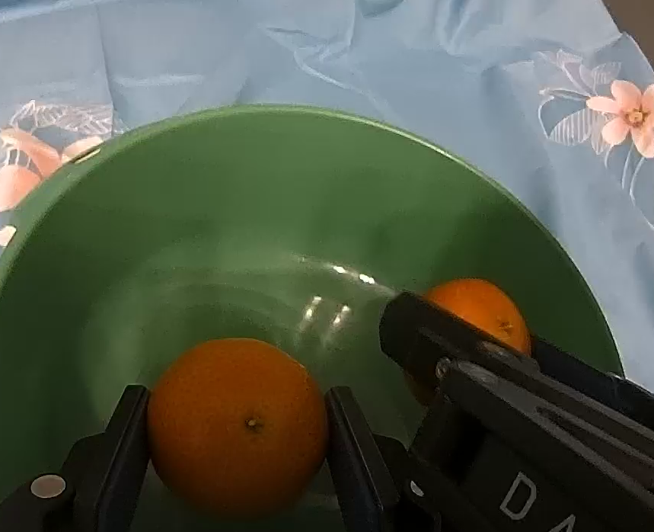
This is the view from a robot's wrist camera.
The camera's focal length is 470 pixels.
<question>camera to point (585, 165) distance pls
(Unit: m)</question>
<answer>0.432 m</answer>
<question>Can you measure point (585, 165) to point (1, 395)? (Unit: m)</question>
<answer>0.508 m</answer>
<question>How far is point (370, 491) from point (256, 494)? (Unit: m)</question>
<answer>0.027 m</answer>
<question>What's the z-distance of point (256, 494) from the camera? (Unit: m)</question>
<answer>0.089 m</answer>
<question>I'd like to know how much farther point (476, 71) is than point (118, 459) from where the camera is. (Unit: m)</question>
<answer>0.403 m</answer>
